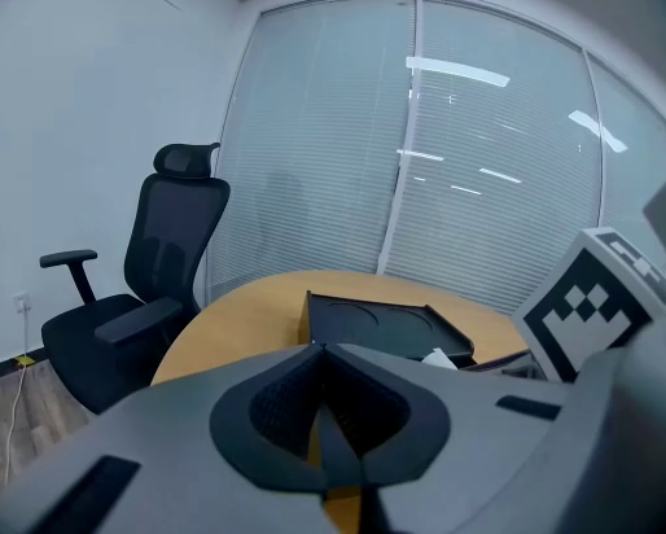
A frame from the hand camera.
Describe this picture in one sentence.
A gripper with dark fingers points towards a rounded wooden table holding a dark tray, with an office chair to the left and a glass wall with blinds behind.
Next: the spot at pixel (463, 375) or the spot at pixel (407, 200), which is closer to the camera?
The spot at pixel (463, 375)
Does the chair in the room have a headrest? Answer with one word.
Yes
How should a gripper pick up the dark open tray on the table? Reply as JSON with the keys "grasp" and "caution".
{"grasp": "pinch one of the raised side walls", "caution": "lift slowly and keep it level so nothing inside slides out"}
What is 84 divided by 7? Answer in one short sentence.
84 divided by 7 is 12.
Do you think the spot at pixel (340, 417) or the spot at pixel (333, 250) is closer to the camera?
The spot at pixel (340, 417)
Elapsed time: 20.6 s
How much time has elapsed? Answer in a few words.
20.6 seconds
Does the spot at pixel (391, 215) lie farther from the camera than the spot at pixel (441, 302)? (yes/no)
Yes
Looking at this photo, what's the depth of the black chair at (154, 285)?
Approx. 61.7 centimetres
